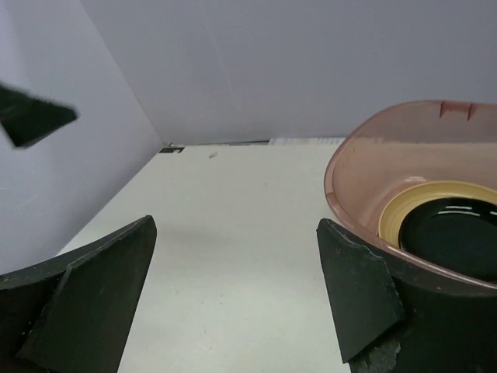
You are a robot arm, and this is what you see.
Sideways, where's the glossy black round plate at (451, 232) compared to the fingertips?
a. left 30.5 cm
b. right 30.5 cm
b.
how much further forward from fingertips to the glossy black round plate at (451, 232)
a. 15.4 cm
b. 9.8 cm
a.
